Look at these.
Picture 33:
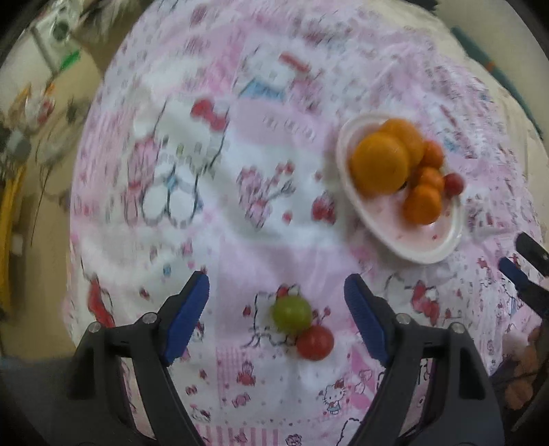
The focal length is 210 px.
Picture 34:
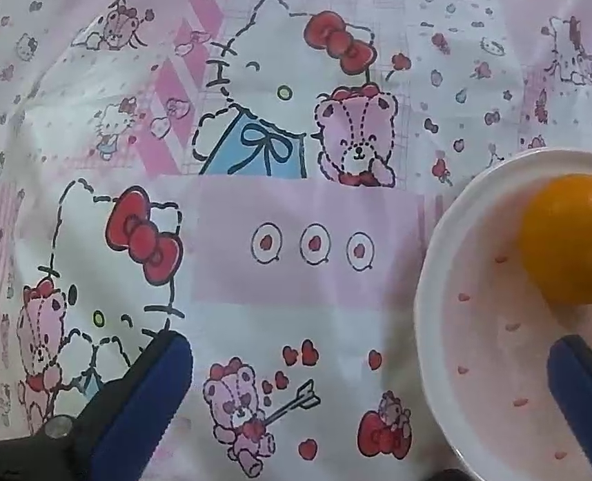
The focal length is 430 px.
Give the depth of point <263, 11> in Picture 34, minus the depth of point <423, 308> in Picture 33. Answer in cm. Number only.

6.6

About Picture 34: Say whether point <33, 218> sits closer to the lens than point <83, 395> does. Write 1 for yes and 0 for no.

0

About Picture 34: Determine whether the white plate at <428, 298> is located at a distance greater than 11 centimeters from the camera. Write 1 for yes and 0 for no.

1

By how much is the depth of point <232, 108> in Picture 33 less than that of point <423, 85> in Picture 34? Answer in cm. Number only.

3.3

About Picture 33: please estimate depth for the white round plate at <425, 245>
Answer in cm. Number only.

19.1

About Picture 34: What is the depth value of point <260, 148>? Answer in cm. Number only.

21.2

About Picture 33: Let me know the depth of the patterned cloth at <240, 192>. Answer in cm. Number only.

17.2

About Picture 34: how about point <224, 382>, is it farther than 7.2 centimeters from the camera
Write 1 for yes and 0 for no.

1

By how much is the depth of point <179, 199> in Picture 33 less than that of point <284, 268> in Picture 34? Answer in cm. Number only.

3.8

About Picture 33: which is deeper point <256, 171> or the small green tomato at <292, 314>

point <256, 171>

